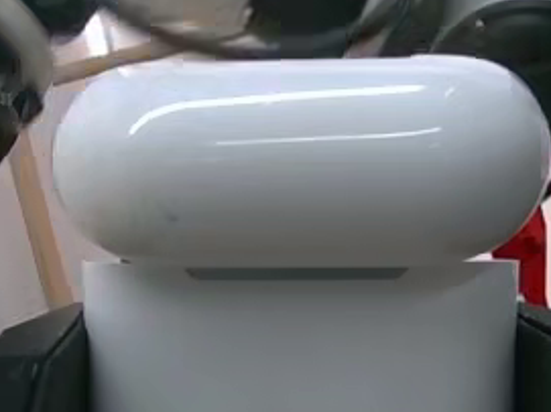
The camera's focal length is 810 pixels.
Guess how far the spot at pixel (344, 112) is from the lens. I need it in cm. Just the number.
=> 7.7
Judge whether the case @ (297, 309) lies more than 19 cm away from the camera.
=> no
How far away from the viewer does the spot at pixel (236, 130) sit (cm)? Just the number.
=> 7.7
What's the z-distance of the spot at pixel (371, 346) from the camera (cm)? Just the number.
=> 8.7
